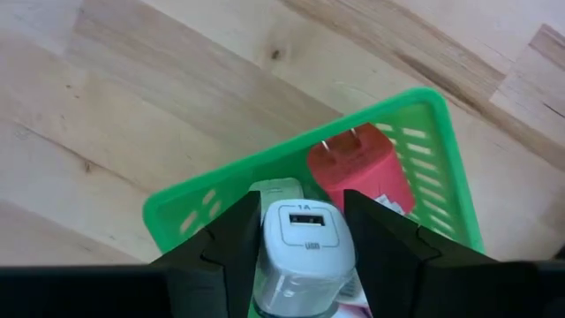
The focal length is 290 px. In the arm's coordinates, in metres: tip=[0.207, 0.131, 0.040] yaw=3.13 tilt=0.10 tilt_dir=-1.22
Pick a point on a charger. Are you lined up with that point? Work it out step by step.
Charger: pixel (306, 255)
Spot straight below the gripper: (308, 205)
Gap right in the picture ≈ -0.002 m
Gap up in the picture ≈ -0.003 m
Picture right, in the arm's axes = (cos(yaw), sin(yaw)) = (cos(3.13), sin(3.13)) = (-1.000, 0.012)
Picture up, in the arm's axes = (-sin(yaw), cos(yaw)) = (-0.012, -1.000)
Move = gap right × picture right + gap up × picture up = -0.002 × (-1.000, 0.012) + (-0.003) × (-0.012, -1.000) = (0.002, 0.003) m
Target = tip + move = (0.207, 0.131) + (0.002, 0.003) = (0.209, 0.134) m
Length of the move = √(0.002² + 0.003²) = 0.004 m
Lined up (within 0.02 m)? 0.004 < 0.02, so yes
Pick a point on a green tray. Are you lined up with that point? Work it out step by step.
Green tray: pixel (410, 116)
Spot straight below the gripper: (308, 205)
Gap right in the picture ≈ 0.039 m
Gap up in the picture ≈ 0.033 m
Picture right, in the arm's axes = (cos(yaw), sin(yaw)) = (cos(3.13), sin(3.13)) = (-1.000, 0.012)
Picture up, in the arm's axes = (-sin(yaw), cos(yaw)) = (-0.012, -1.000)
Move = gap right × picture right + gap up × picture up = 0.039 × (-1.000, 0.012) + 0.033 × (-0.012, -1.000) = (-0.039, -0.033) m
Target = tip + move = (0.207, 0.131) + (-0.039, -0.033) = (0.168, 0.098) m
Length of the move = √((-0.039)² + (-0.033)²) = 0.051 m
Lined up (within 0.02 m)? 0.051 ≥ 0.02, so no
